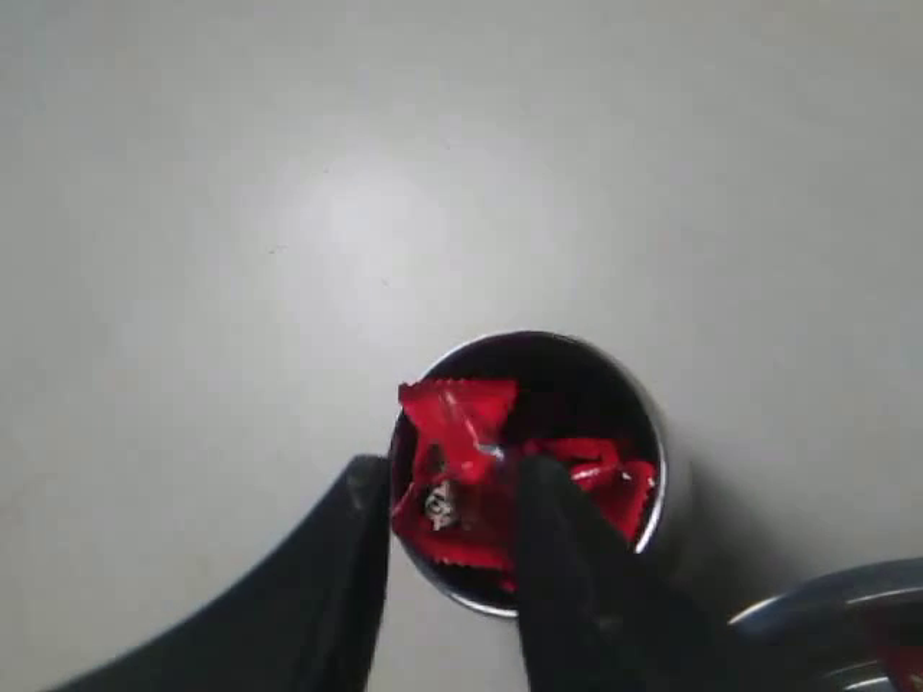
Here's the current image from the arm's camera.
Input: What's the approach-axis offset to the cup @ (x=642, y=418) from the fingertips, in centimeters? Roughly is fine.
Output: 4
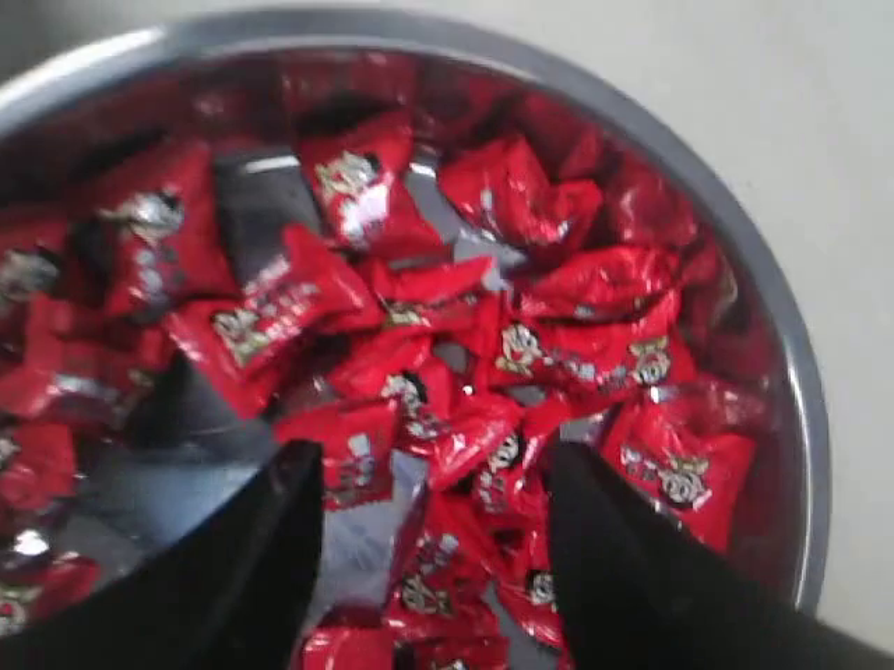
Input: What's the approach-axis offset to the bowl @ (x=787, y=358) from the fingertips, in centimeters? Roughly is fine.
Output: 5
